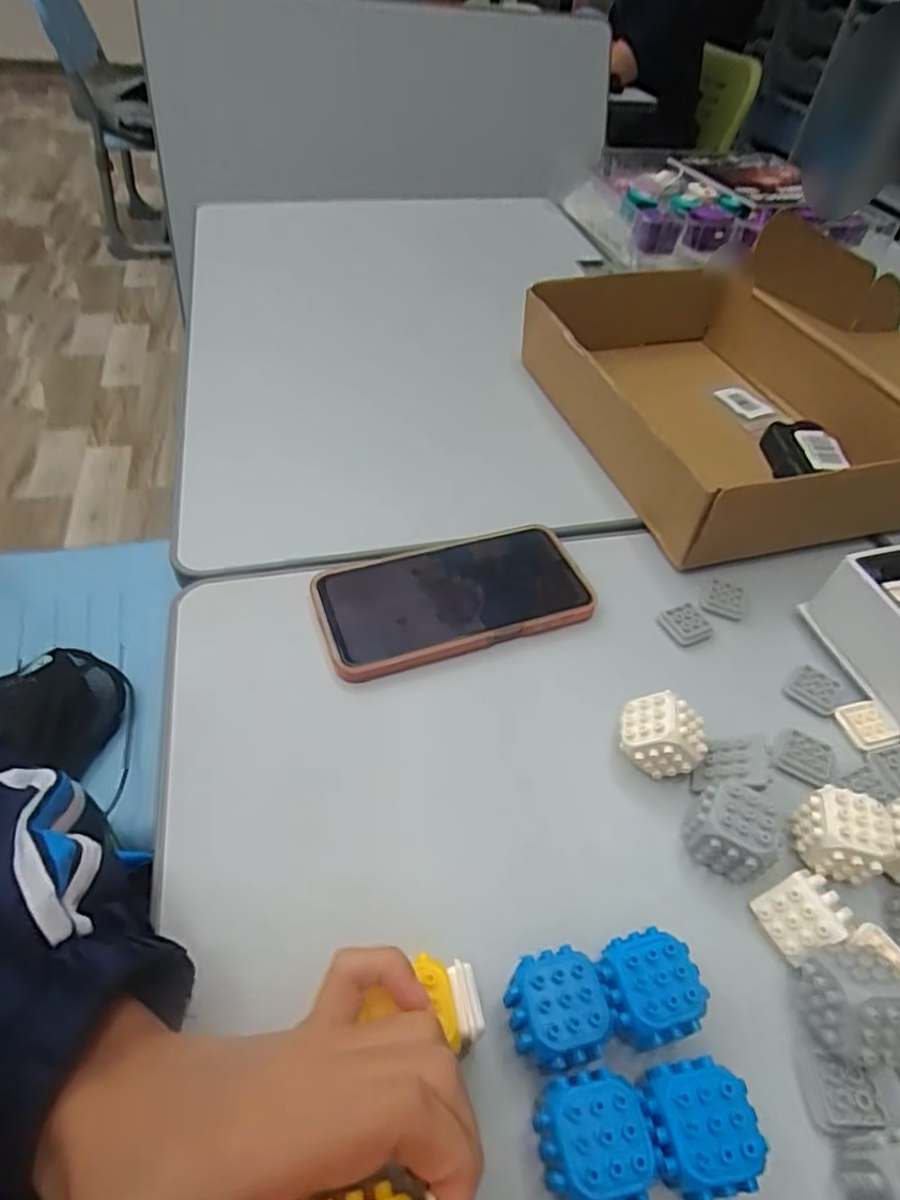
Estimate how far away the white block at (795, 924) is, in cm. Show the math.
Opposite edges: (768, 939), (837, 893)
True span parallel to the image plane ≈ 3.7 cm
Span in pixels = √((837 - 768)² + (939 - 893)²) = 83 px
Focal length ≈ 640 px
Depth = focal length · true span / span in pixels = 640 · 3.7 / 83 = 28.5 cm
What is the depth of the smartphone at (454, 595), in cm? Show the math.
Opposite edges: (323, 634), (574, 564)
True span parallel to the image plane ≈ 16.6 cm
Span in pixels = √((574 - 323)² + (634 - 564)²) = 261 px
Depth = focal length · true span / span in pixels = 640 · 16.6 / 261 = 40.7 cm
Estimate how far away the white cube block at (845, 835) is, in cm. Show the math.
Opposite edges: (790, 834), (899, 834)
True span parallel to the image plane ≈ 5.2 cm
Span in pixels = 899 - 790 = 109 px
Depth = focal length · true span / span in pixels = 640 · 5.2 / 109 = 30.5 cm
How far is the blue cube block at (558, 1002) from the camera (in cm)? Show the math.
Opposite edges: (545, 950), (577, 1068)
True span parallel to the image plane ≈ 4.7 cm
Span in pixels = √((577 - 545)² + (1068 - 950)²) = 122 px
Depth = focal length · true span / span in pixels = 640 · 4.7 / 122 = 24.7 cm
